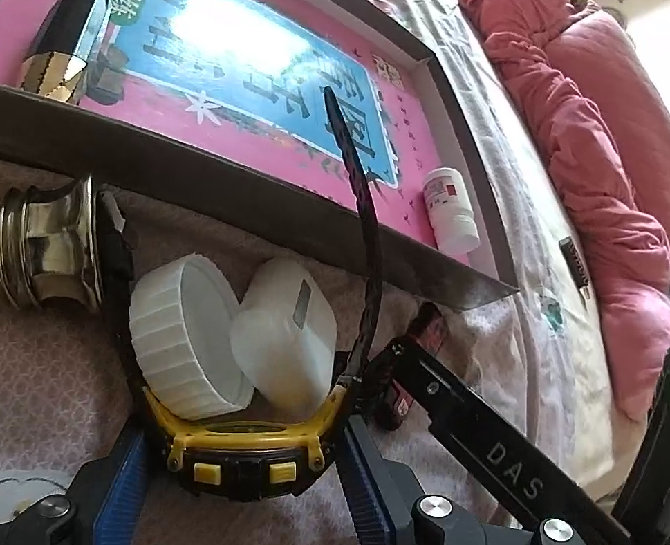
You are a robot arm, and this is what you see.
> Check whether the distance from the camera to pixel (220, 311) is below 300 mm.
Yes
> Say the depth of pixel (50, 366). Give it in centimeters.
9.6 cm
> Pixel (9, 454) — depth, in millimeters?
79 mm
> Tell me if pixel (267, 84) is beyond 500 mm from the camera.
No
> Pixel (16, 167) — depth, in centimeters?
10.1 cm
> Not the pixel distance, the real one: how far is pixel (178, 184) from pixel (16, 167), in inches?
2.1 in
